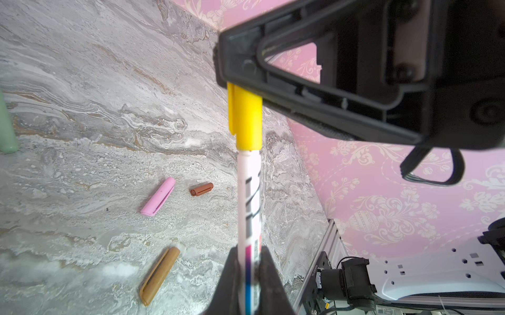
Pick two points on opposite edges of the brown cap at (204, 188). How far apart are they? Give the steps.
True size: about 3.9 cm
Opposite edges: (190, 194), (213, 185)
Size in pixels = sqrt((213 - 190)^2 + (194 - 185)^2) = 25 px
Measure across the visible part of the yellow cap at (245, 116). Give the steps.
True size: about 1.4 cm
Opposite edges: (228, 116), (262, 116)
Size in pixels = 262 - 228 = 34 px
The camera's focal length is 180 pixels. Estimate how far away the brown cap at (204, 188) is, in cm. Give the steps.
Distance from the camera = focal length * true size / size in pixels = 180 * 3.9 / 25 = 28.1 cm
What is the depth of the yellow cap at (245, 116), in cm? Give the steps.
Distance from the camera = focal length * true size / size in pixels = 180 * 1.4 / 34 = 7.4 cm
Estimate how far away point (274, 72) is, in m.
0.07
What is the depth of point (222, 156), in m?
0.37
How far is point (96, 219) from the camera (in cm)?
19.0
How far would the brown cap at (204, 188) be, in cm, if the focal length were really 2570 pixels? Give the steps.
Distance from the camera = focal length * true size / size in pixels = 2570 * 3.9 / 25 = 400.9 cm
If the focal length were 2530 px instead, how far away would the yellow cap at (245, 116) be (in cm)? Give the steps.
Distance from the camera = focal length * true size / size in pixels = 2530 * 1.4 / 34 = 104.2 cm
